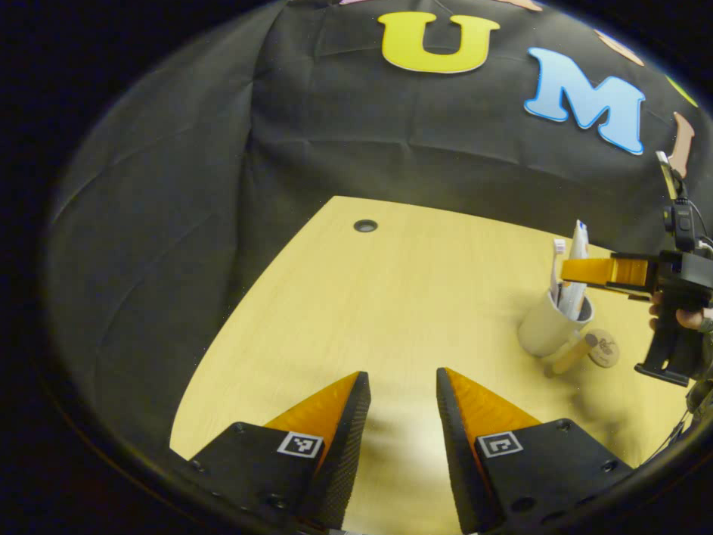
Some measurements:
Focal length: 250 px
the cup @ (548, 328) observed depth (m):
0.249
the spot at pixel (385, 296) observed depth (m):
0.415
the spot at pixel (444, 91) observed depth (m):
0.454
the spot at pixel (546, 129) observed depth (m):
0.396
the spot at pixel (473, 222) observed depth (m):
0.623
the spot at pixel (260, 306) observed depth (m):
0.409
